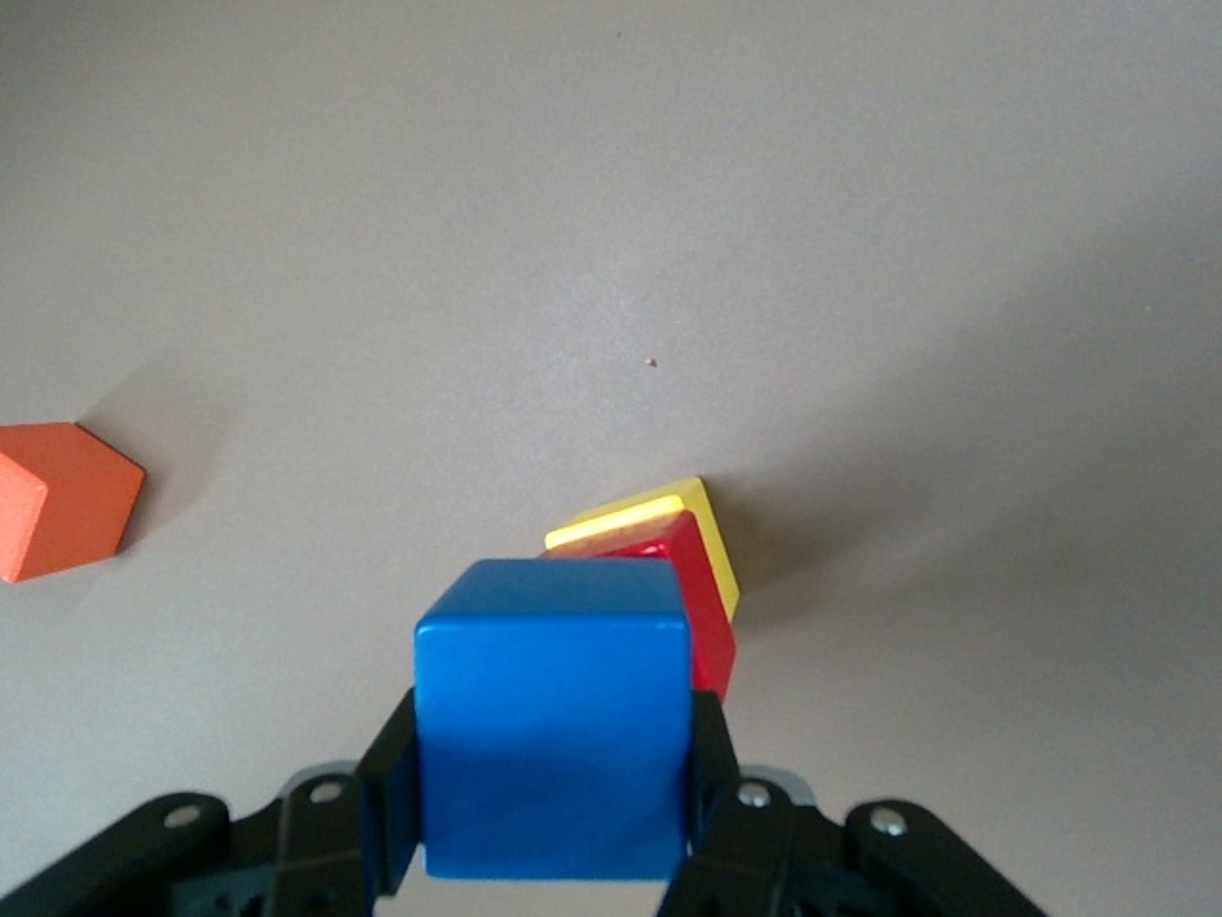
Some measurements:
grip width for the blue block at [554, 719] - 4.8 centimeters
the blue block at [554, 719] depth - 12.8 centimeters
distance between the red block at [711, 614] and the yellow cube at [671, 514] - 3.5 centimeters
range to the yellow cube - 23.2 centimeters
